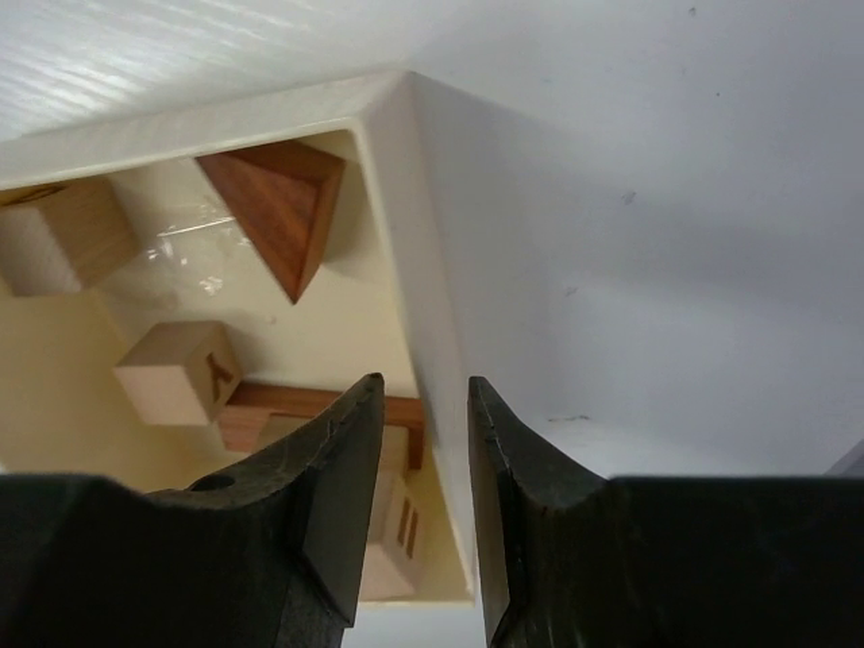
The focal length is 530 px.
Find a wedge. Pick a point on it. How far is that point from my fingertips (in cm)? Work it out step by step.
Where the fingertips would meet: pixel (423, 387), depth ≈ 14.9 cm
Wedge: pixel (277, 203), depth ≈ 15.8 cm
Forward = object depth - fingertip depth = 15.8 - 14.9 = 0.9 cm
Right of the fingertips ≈ -4.4 cm
Down from the fingertips ≈ -5.4 cm
Total distance = sqrt(forward^2 + right^2 + down^2) = sqrt(0.9^2 + (-4.4)^2 + (-5.4)^2) = 7.0 cm
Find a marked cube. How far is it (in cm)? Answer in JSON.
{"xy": [176, 371], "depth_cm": 19.5}
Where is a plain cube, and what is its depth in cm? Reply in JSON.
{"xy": [61, 236], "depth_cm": 16.9}
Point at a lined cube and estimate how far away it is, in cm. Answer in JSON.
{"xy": [394, 533], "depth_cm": 18.1}
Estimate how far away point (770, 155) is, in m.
0.167
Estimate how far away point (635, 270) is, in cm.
19.3
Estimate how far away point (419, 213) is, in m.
0.164
